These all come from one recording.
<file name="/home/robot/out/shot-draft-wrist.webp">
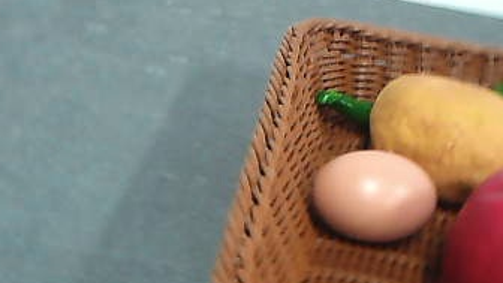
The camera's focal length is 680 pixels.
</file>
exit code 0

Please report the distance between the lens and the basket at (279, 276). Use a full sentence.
From the lens, the basket at (279, 276) is about 270 mm away.
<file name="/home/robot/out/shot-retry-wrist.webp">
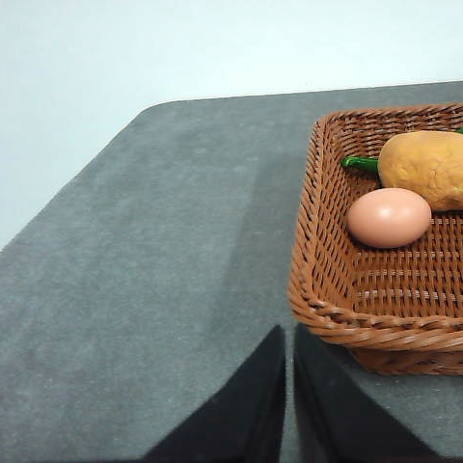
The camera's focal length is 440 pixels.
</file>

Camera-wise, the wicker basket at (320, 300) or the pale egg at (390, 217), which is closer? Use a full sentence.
Between the wicker basket at (320, 300) and the pale egg at (390, 217), the lens is nearest to the wicker basket.
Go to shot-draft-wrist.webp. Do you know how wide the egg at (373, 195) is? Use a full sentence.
The physical width of the egg at (373, 195) comes out to 61 mm.
